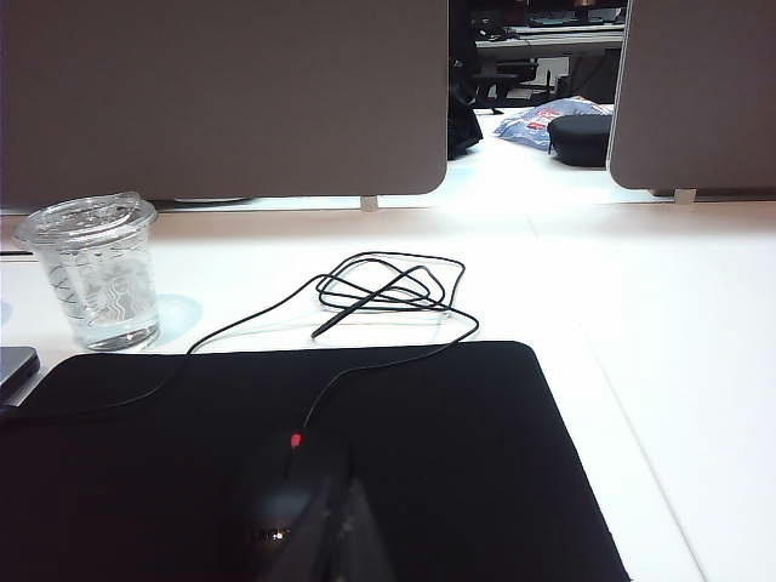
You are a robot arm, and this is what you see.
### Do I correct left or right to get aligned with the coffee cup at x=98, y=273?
The answer is left.

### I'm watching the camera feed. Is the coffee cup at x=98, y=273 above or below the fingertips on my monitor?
The coffee cup at x=98, y=273 appears above the fingertips in the frame.

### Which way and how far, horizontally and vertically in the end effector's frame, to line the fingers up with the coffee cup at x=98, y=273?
It's 214 millimetres left and 121 millimetres down in the gripper's frame.

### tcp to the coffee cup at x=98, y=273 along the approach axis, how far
Approx. 286 millimetres.

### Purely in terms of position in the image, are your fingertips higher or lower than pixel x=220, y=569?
In the image, the fingertips appear higher than pixel x=220, y=569.

